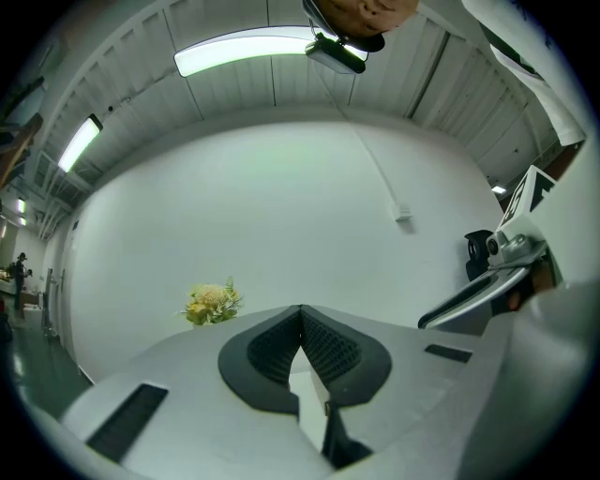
true distance the spot at <340, 221> to the spot at <228, 262> (inches) = 19.7
larger camera distance the spot at <228, 262> or the spot at <202, 176> = spot at <202, 176>
closer one (the spot at <340, 221>, the spot at <229, 161>) = spot at <340, 221>
distance from camera to the spot at <204, 213> (inches) = 24.1
real distance the spot at <355, 210> to the spot at <229, 161> (inches) = 29.6
d(the spot at <202, 176>, the spot at <204, 213>) (inches) = 10.6
